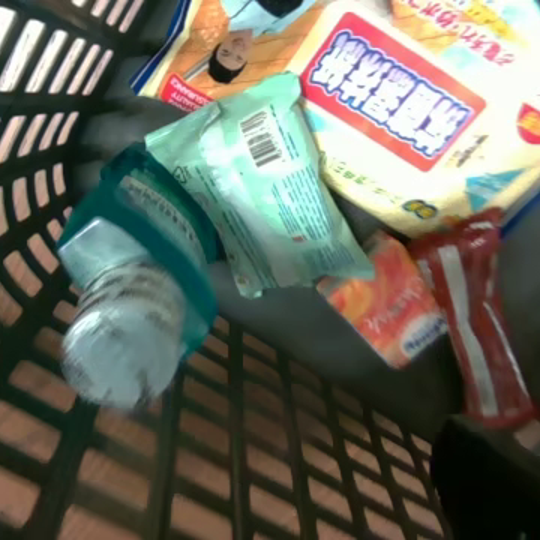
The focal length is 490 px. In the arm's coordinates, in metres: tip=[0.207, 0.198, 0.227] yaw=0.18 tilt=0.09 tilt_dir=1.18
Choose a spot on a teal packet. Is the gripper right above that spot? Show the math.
Teal packet: pixel (236, 150)
Where the gripper would land: (187, 296)
Error right in the picture: about 0.024 m
Error up in the picture: about 0.033 m
Picture right, in the arm's axes = (cos(yaw), sin(yaw)) = (cos(0.18), sin(0.18)) = (0.984, 0.179)
Picture up, in the arm's axes = (-sin(yaw), cos(yaw)) = (-0.179, 0.984)
Move = error right * picture right + error up * picture up = 0.024 * (0.984, 0.179) + 0.033 * (-0.179, 0.984) = (0.018, 0.037) m
Goal = tip + move = (0.207, 0.198) + (0.018, 0.037) = (0.225, 0.235) m
Length of the move = sqrt(0.018^2 + 0.037^2) = 0.041 m
Lined up (within 0.02 m)? 0.041 >= 0.02, so no
